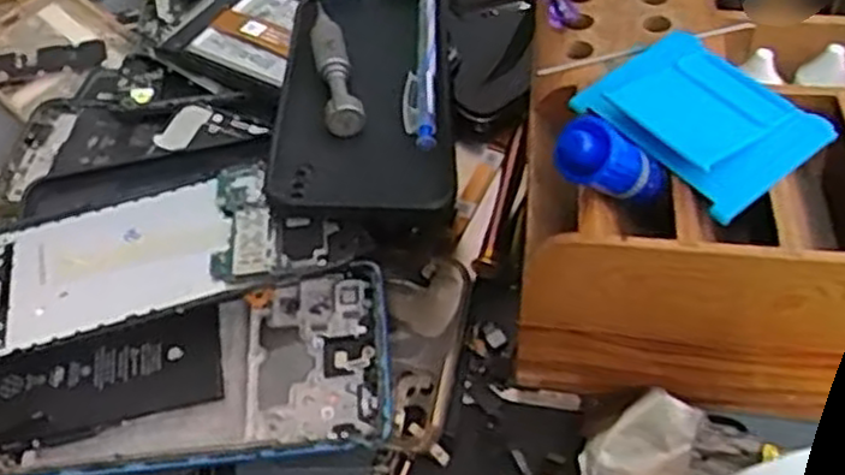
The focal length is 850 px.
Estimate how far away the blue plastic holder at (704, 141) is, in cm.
29.7
